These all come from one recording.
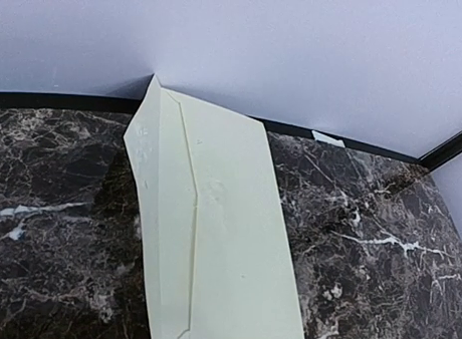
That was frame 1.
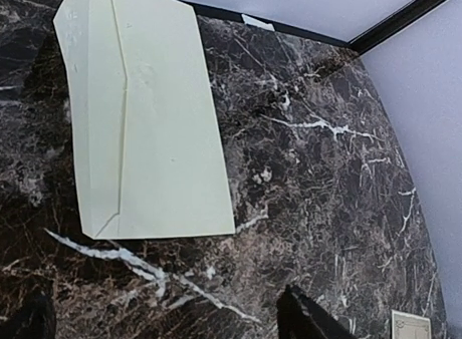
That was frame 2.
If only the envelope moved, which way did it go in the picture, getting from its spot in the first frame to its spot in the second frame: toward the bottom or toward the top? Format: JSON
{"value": "toward the top"}
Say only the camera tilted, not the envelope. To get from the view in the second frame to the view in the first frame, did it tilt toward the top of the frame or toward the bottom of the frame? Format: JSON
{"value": "toward the top of the frame"}
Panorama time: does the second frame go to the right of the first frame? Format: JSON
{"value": "yes"}
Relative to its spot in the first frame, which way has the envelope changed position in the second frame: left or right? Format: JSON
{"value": "left"}
